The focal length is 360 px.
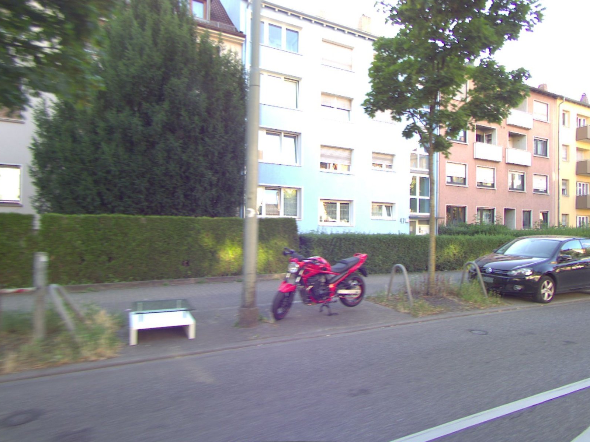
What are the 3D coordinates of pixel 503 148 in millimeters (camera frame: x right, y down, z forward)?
(15281, -5134, 26507)

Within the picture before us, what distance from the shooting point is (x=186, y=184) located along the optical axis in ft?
35.7

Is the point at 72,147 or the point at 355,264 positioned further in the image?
the point at 72,147

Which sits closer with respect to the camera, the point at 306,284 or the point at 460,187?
the point at 306,284

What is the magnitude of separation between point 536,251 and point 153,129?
11255 mm

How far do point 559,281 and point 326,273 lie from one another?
600 centimetres

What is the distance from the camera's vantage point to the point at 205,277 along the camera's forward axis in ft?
31.5

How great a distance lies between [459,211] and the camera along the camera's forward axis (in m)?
25.9

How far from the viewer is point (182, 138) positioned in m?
10.8

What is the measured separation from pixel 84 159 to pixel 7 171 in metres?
6.44

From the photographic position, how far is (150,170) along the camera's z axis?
1040 centimetres

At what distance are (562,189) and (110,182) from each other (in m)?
34.2

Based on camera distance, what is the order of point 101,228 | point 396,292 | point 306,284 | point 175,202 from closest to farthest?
point 306,284
point 396,292
point 101,228
point 175,202

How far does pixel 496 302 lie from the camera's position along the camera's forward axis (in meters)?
7.70

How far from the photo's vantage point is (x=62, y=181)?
10113mm

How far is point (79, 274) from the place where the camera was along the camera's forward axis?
8.57 metres

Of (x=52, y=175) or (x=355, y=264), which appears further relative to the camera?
(x=52, y=175)

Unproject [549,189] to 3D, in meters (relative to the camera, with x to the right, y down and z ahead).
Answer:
(20.62, -2.48, 29.24)

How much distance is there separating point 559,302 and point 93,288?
10.5 metres

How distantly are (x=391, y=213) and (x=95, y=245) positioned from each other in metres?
16.8

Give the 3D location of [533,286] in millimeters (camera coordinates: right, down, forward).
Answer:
(5331, 1416, 8050)

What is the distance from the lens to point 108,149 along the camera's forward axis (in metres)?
9.75

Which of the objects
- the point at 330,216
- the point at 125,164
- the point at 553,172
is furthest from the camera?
the point at 553,172
